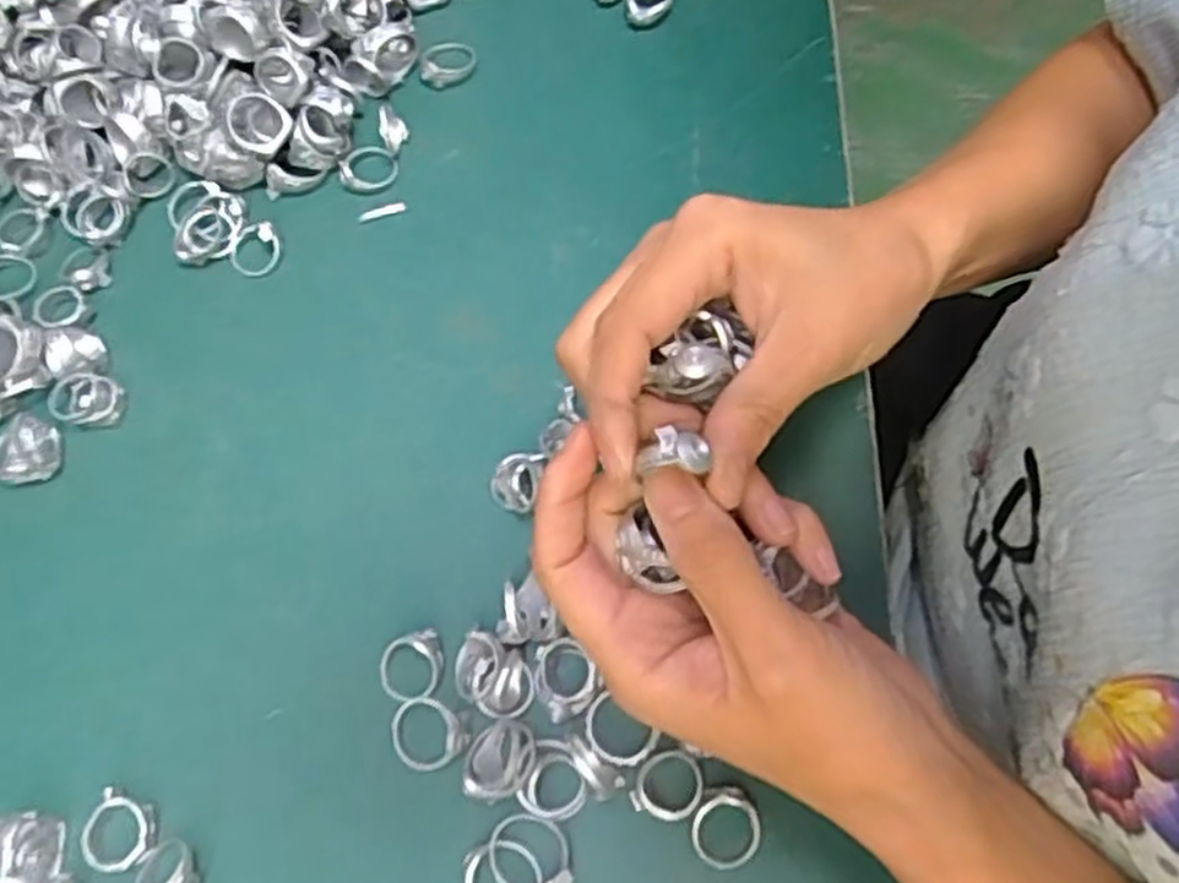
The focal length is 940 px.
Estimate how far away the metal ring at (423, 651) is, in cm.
32.9
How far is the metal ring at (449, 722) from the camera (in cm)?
31.9
